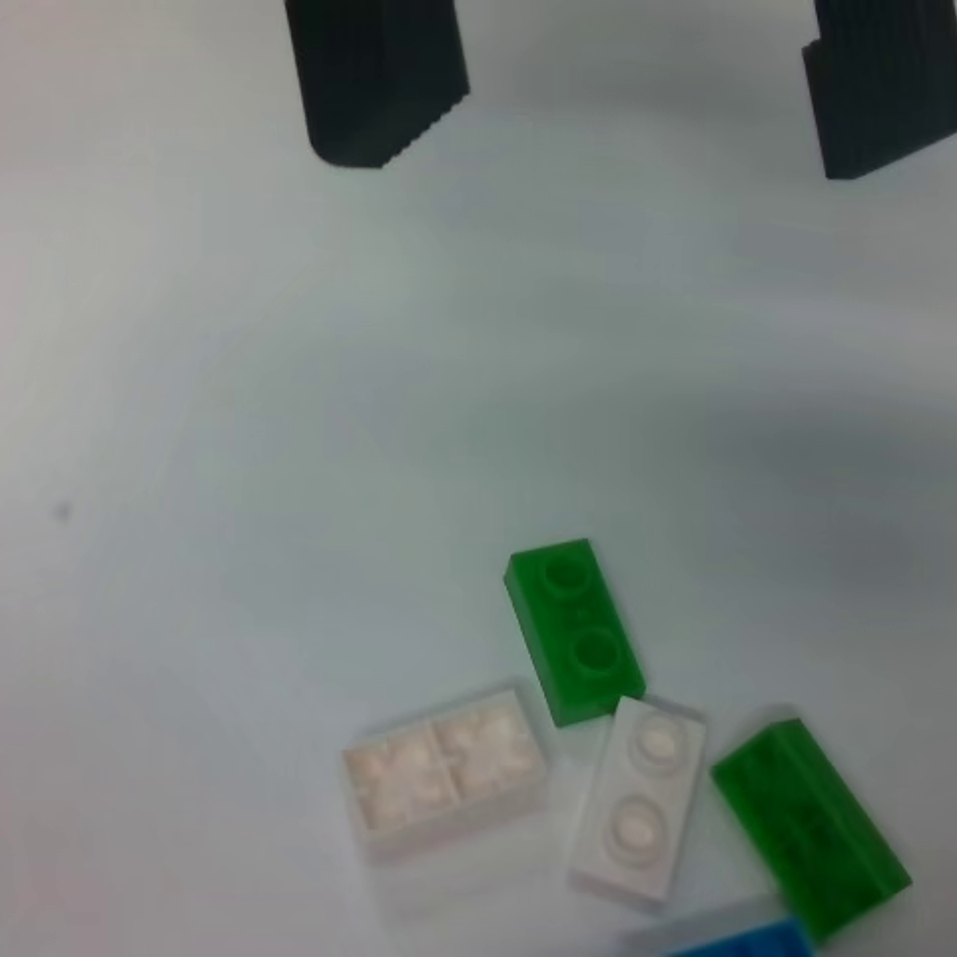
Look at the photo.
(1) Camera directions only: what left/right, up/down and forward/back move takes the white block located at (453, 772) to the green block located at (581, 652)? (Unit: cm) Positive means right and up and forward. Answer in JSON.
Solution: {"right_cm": 2.3, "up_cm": 1.9, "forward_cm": 1.0}
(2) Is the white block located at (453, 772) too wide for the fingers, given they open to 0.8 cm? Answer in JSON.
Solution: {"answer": true}
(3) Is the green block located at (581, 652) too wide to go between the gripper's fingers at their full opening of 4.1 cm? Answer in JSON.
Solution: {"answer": false}
